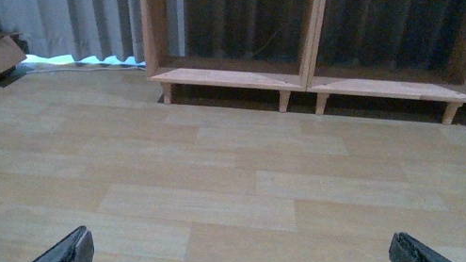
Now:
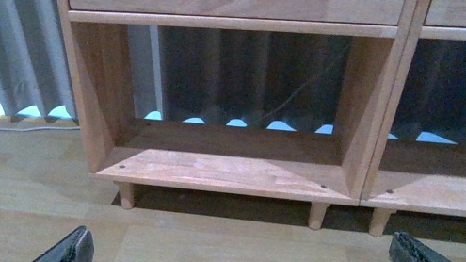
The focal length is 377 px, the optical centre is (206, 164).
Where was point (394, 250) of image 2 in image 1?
on the gripper
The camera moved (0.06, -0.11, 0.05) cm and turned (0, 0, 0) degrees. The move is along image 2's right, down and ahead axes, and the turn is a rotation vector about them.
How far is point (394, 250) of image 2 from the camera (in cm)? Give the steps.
Match in image 1: it moves with the camera, so can't triangulate
Depth ≈ 10.1 cm
